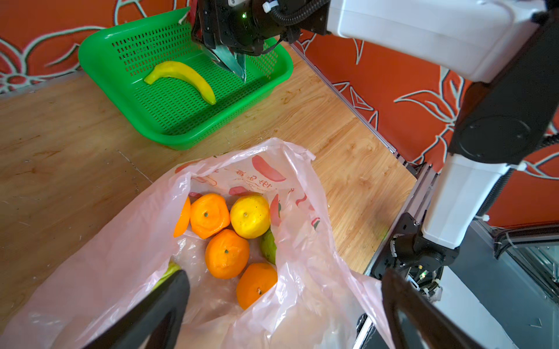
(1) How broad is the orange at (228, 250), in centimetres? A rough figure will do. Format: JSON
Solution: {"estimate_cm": 7}
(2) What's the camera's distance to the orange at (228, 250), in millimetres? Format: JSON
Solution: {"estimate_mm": 330}
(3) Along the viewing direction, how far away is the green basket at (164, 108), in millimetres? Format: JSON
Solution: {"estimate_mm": 442}
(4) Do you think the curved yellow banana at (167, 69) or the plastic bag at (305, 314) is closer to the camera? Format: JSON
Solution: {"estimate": "plastic bag"}
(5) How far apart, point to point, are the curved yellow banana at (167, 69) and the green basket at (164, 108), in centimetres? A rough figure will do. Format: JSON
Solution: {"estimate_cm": 9}
